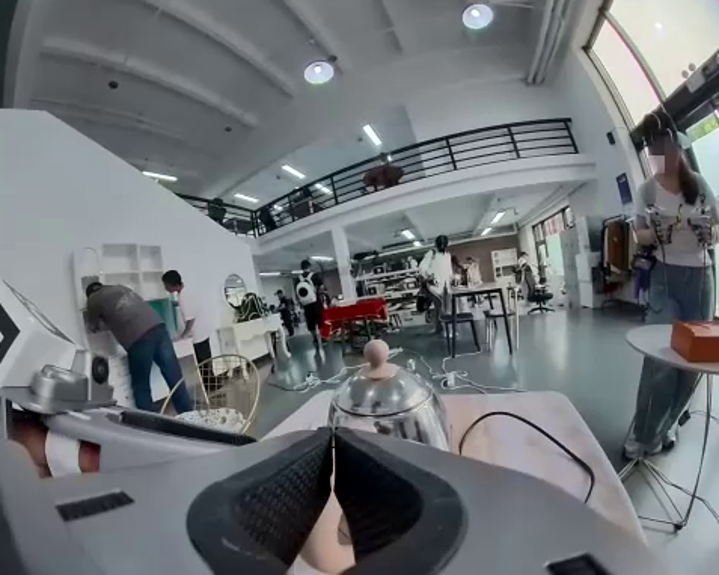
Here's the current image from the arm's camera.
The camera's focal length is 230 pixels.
Find the distance between the shiny steel kettle seen at (386, 400) and the spot at pixel (264, 196). Answer in meters. 6.62
Any idea how far the handle seen at (376, 355) is from the spot at pixel (507, 350)? Answer in meters. 2.80
Depth to the handle seen at (376, 355), please. Answer in meters. 0.19
